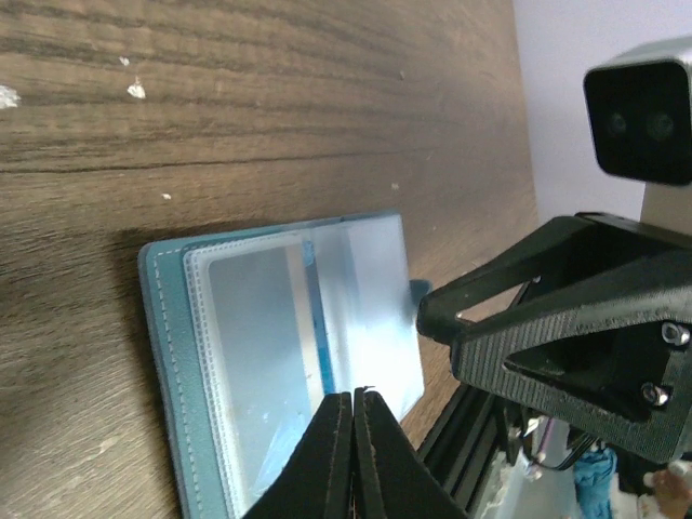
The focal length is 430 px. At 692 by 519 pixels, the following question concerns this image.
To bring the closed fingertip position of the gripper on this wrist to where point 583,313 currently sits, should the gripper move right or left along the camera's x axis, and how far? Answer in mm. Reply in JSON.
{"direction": "right", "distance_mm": 67}

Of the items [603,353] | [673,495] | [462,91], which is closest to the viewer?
[603,353]

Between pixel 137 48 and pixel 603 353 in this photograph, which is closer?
pixel 137 48

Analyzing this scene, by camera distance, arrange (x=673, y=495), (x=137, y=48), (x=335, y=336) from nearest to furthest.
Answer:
1. (x=137, y=48)
2. (x=335, y=336)
3. (x=673, y=495)

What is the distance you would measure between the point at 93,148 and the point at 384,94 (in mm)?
178

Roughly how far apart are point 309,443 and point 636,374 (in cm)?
12.1

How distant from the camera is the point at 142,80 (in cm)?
12.1

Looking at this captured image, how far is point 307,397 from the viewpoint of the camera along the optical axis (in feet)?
0.52

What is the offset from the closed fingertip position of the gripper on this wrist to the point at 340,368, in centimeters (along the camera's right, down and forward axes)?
(-0.5, 1.0, 8.4)

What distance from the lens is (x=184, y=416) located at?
4.59 inches

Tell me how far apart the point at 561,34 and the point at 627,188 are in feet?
0.82

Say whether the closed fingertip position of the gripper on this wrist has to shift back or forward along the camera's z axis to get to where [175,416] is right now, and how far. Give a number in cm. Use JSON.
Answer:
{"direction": "forward", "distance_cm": 2.0}

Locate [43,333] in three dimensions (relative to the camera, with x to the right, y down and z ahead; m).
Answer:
(-0.071, 0.016, 0.097)

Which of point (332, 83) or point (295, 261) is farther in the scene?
point (332, 83)

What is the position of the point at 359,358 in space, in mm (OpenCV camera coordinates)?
(4, 42, 187)

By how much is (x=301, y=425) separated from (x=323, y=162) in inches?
4.42

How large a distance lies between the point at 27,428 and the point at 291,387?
78mm

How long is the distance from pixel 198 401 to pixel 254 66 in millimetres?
121

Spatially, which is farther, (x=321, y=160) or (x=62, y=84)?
(x=321, y=160)

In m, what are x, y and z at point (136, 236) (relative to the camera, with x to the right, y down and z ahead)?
(-0.060, -0.008, 0.118)

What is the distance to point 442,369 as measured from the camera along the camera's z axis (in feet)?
0.98

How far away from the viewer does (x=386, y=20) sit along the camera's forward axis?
25.8 centimetres

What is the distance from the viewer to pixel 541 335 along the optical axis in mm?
124

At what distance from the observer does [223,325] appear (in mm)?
128

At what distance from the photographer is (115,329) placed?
111 millimetres

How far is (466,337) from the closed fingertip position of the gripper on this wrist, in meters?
0.05

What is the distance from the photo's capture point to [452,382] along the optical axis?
12.24 inches
